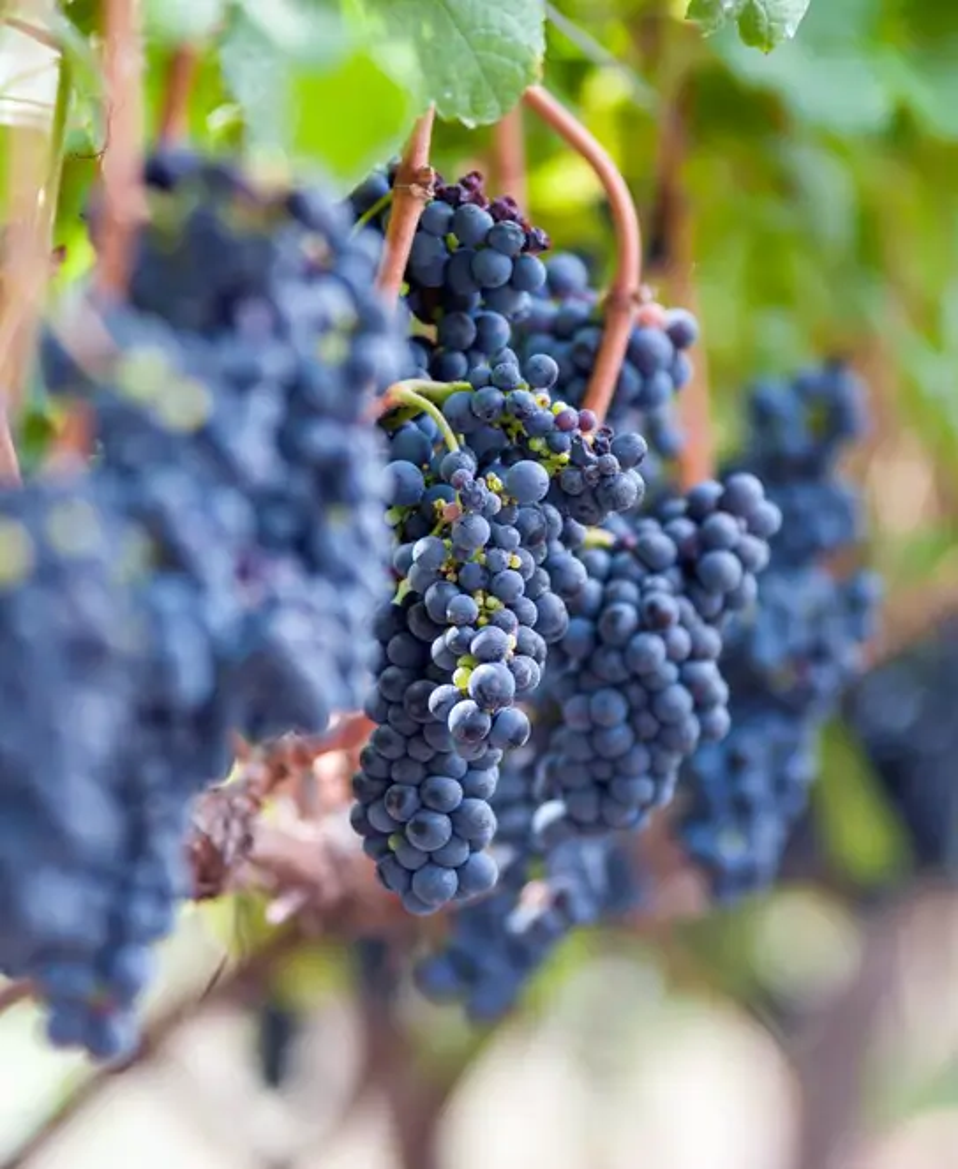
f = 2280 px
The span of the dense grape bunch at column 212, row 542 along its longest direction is 16.7 centimeters.
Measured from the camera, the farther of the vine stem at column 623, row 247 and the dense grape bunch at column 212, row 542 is the vine stem.
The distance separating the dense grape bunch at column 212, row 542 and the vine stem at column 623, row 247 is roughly 24.4 centimeters.
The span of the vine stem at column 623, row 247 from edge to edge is 0.7 centimeters.
